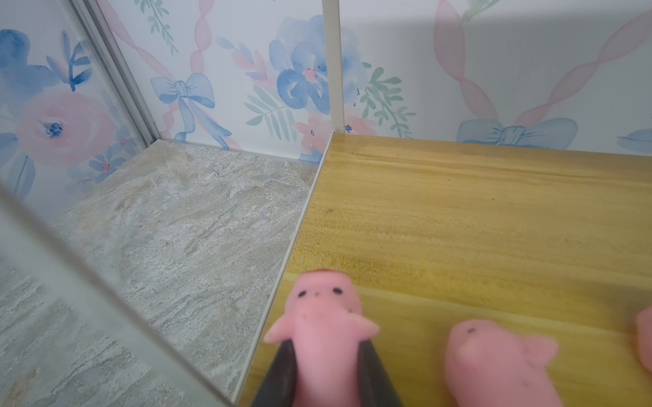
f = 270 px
[INFO] closest to lens, the pink pig seen at 323,314 or the surface at 635,121: pink pig seen at 323,314
[INFO] viewer distance to the surface at 448,273 (m): 0.14
[INFO] depth at the surface at 247,147 (m): 0.56
[INFO] the surface at 471,401 observed depth (m): 0.09
